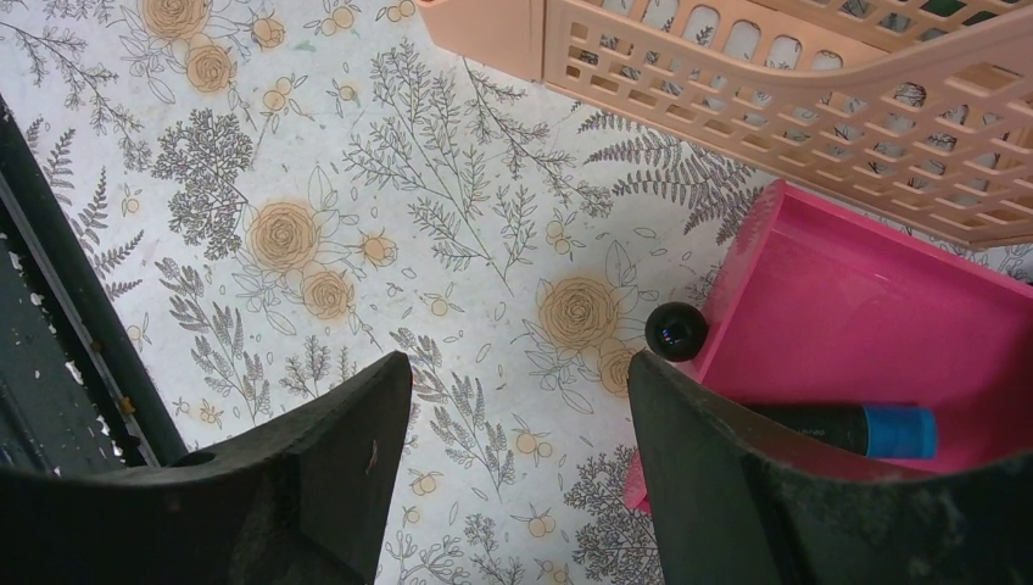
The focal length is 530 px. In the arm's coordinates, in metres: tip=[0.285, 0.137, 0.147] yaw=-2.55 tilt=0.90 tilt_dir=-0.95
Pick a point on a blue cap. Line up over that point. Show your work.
Blue cap: pixel (902, 425)
Where the gripper would land: (531, 337)
Gap right in the picture ≈ 0.183 m
Gap up in the picture ≈ -0.043 m
Picture right, in the arm's axes = (cos(yaw), sin(yaw)) = (cos(-2.55), sin(-2.55)) = (-0.830, -0.558)
Picture up, in the arm's axes = (-sin(yaw), cos(yaw)) = (0.558, -0.830)
Move = gap right · picture right + gap up · picture up = 0.183 · (-0.830, -0.558) + (-0.043) · (0.558, -0.830) = (-0.176, -0.066) m
Target = tip + move = (0.285, 0.137) + (-0.176, -0.066) = (0.109, 0.071) m
Length of the move = √((-0.176)² + (-0.066)²) = 0.188 m
Lined up to begin with (within 0.02 m)? 0.188 ≥ 0.02, so no
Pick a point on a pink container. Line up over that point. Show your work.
Pink container: pixel (855, 317)
Where the gripper would land: (531, 337)
Gap right in the picture ≈ 0.173 m
Gap up in the picture ≈ 0.009 m
Picture right, in the arm's axes = (cos(yaw), sin(yaw)) = (cos(-2.55), sin(-2.55)) = (-0.830, -0.558)
Picture up, in the arm's axes = (-sin(yaw), cos(yaw)) = (0.558, -0.830)
Move = gap right · picture right + gap up · picture up = 0.173 · (-0.830, -0.558) + 0.009 · (0.558, -0.830) = (-0.139, -0.104) m
Target = tip + move = (0.285, 0.137) + (-0.139, -0.104) = (0.146, 0.033) m
Length of the move = √((-0.139)² + (-0.104)²) = 0.174 m
Lined up to begin with (within 0.02 m)? 0.174 ≥ 0.02, so no
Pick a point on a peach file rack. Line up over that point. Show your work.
Peach file rack: pixel (747, 104)
Where the gripper would land: (531, 337)
Gap right in the picture ≈ 0.097 m
Gap up in the picture ≈ 0.105 m
Picture right, in the arm's axes = (cos(yaw), sin(yaw)) = (cos(-2.55), sin(-2.55)) = (-0.830, -0.558)
Picture up, in the arm's axes = (-sin(yaw), cos(yaw)) = (0.558, -0.830)
Move = gap right · picture right + gap up · picture up = 0.097 · (-0.830, -0.558) + 0.105 · (0.558, -0.830) = (-0.022, -0.141) m
Target = tip + move = (0.285, 0.137) + (-0.022, -0.141) = (0.263, -0.004) m
Length of the move = √((-0.022)² + (-0.141)²) = 0.143 m
Lined up to begin with (within 0.02 m)? 0.143 ≥ 0.02, so no
